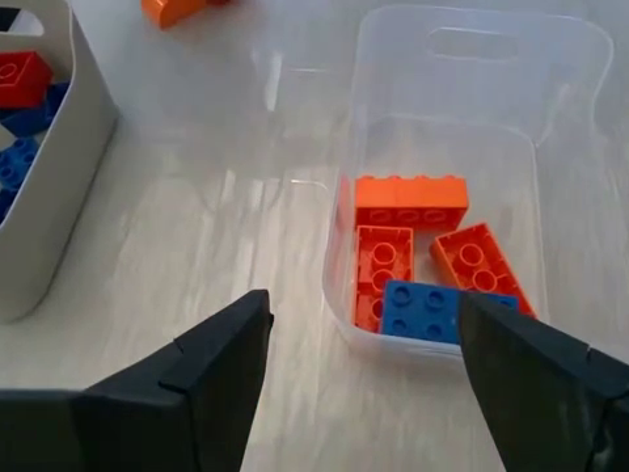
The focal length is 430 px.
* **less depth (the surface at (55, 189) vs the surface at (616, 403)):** the surface at (616, 403)
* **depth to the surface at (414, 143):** 30.3 cm
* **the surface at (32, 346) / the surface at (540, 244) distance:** 31.6 cm
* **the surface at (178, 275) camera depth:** 26.4 cm
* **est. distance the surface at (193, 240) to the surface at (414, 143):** 16.8 cm
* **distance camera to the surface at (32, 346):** 24.6 cm
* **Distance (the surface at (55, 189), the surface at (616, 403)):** 28.3 cm
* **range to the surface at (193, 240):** 27.4 cm
